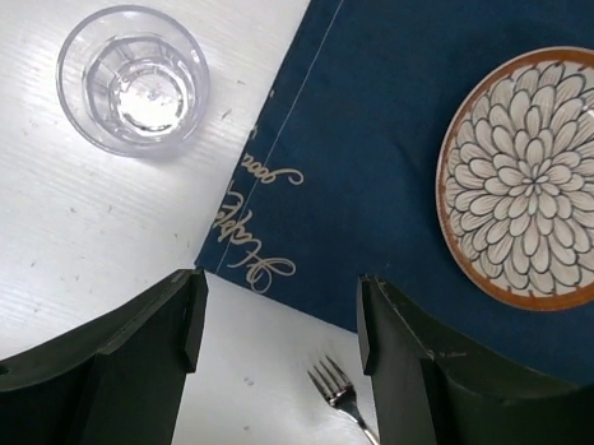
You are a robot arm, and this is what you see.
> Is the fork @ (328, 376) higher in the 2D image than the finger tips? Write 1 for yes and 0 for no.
0
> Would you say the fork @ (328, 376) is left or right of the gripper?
Right
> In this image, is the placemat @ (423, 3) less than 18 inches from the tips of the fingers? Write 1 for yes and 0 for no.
1
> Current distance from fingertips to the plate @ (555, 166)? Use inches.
About 14.1 inches
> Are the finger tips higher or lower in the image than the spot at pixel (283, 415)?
Higher
